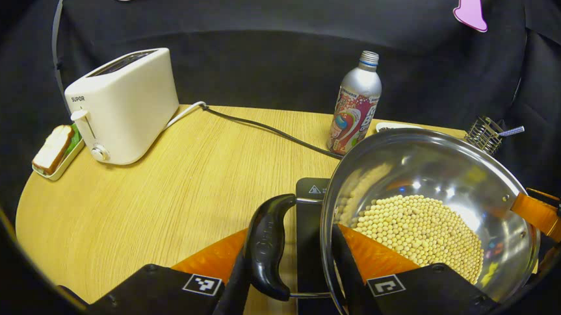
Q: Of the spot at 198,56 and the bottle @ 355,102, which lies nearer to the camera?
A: bottle @ 355,102
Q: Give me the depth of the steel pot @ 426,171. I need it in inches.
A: 8.7
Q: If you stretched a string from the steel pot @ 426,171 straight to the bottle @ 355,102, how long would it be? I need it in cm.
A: 14.4
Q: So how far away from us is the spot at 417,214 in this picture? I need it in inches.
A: 7.8
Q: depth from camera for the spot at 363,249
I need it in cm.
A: 10.6
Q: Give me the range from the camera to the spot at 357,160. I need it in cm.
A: 18.2
